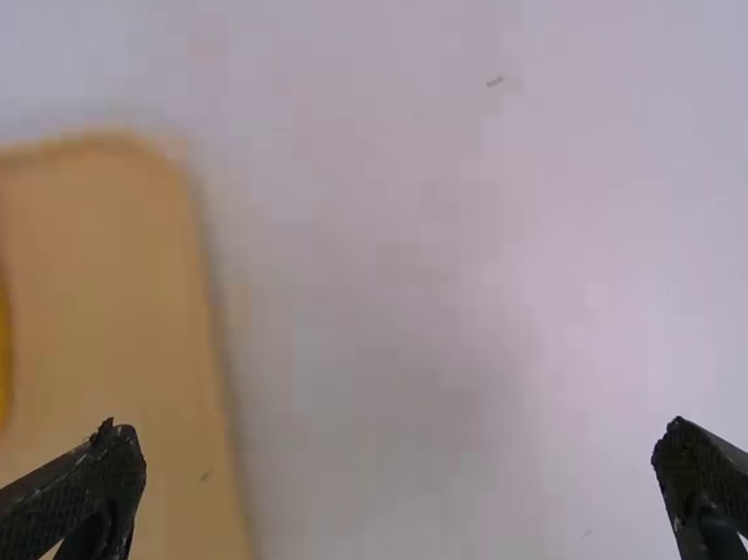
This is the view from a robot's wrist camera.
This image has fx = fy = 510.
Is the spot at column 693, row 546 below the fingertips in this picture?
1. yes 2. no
1
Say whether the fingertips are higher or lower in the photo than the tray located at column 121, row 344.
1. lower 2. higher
1
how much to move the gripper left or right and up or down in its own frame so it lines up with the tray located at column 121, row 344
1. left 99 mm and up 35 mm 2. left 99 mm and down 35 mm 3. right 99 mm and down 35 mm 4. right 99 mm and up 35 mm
2
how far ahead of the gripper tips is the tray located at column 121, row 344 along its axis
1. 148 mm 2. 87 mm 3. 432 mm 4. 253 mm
2
